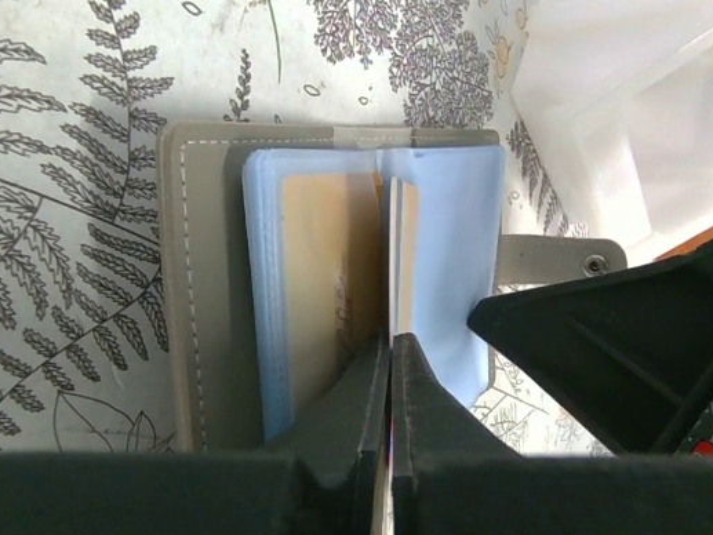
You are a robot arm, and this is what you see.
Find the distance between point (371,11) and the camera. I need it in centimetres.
17 centimetres
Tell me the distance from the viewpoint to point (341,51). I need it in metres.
0.16 metres
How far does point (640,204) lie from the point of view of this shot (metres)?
0.26 metres
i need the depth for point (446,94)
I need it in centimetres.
20 centimetres
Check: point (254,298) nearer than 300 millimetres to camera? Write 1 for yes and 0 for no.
1
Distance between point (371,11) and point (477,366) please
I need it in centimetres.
13 centimetres
